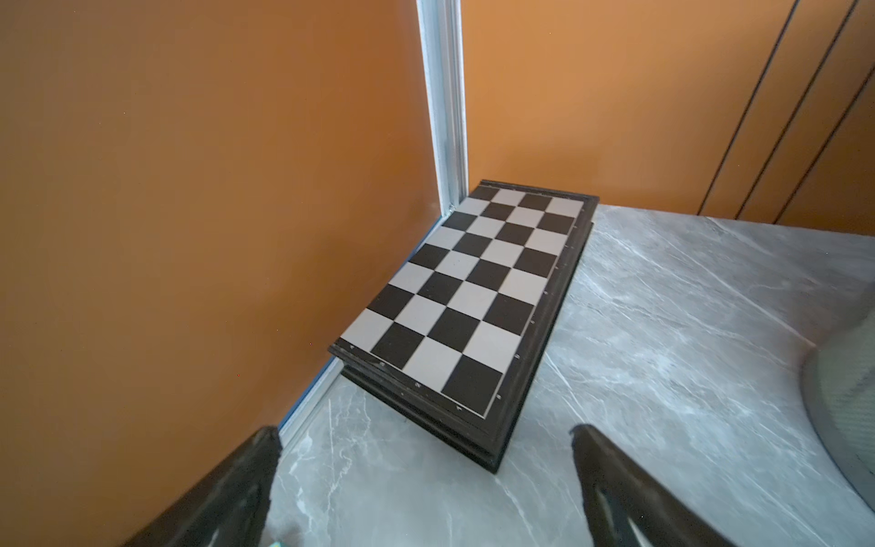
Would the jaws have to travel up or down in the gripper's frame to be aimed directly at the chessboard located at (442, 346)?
Down

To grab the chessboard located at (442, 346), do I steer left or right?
Right

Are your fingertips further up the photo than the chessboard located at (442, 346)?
No

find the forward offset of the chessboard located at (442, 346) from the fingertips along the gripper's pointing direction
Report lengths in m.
0.137m

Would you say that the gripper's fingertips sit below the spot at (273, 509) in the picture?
No

